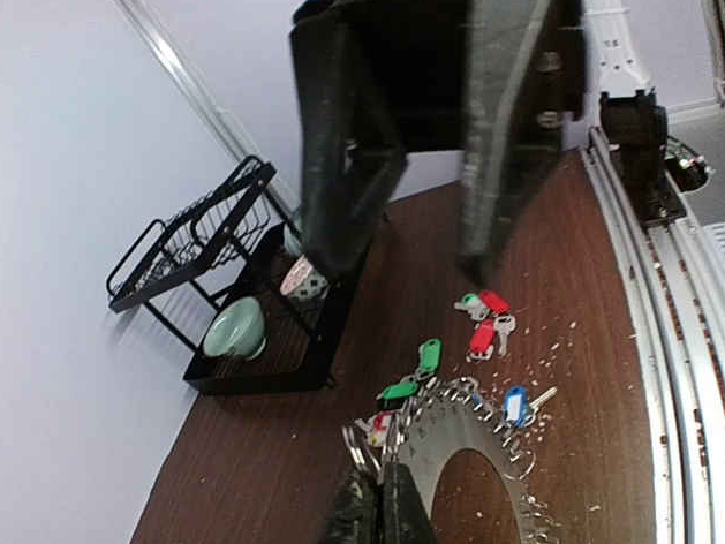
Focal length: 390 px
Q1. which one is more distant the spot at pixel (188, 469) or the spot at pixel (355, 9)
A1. The spot at pixel (188, 469).

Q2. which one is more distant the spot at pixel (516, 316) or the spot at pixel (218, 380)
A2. The spot at pixel (218, 380).

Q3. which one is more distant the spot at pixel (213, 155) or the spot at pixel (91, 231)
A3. The spot at pixel (213, 155).

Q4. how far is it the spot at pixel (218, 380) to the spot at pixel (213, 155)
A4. 20.9 in.

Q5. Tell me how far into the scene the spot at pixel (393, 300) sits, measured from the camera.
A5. 22.3 in.

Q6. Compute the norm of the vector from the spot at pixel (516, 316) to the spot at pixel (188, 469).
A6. 21.2 in.

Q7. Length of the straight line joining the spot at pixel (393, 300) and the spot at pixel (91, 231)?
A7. 20.8 in.

